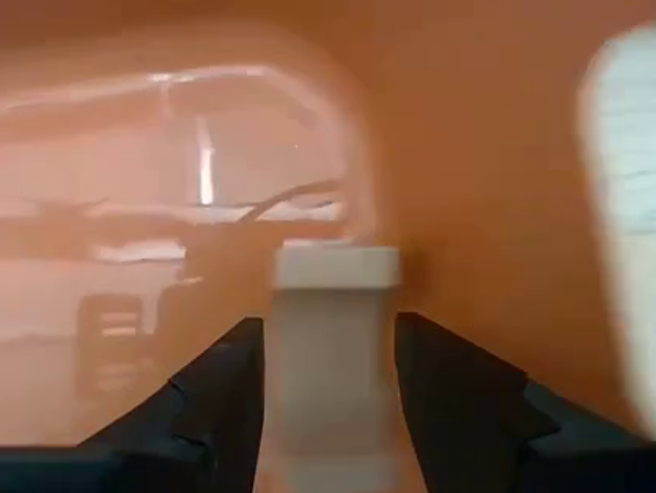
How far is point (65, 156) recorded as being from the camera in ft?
0.435

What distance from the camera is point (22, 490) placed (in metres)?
0.033

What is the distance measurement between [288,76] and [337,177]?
30 millimetres

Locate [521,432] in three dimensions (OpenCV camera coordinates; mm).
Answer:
(23, 22, 63)

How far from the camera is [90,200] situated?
132 millimetres

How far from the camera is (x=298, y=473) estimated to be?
4.90 inches

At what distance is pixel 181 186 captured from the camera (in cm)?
13.4

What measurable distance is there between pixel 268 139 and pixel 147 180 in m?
0.034

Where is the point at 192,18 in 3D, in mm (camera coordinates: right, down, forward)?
(-35, -58, 128)

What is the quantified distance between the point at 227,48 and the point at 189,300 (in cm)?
6.7

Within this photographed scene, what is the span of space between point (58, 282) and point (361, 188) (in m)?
0.085

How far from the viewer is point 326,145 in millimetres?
137

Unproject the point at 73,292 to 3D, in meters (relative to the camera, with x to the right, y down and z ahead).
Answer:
(-0.069, 0.012, 0.131)

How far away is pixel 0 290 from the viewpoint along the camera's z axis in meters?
0.130

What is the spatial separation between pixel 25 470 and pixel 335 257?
0.323 ft

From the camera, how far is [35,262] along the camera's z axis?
0.429 ft

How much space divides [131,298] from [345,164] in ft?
0.221

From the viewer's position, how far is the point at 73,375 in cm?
12.9
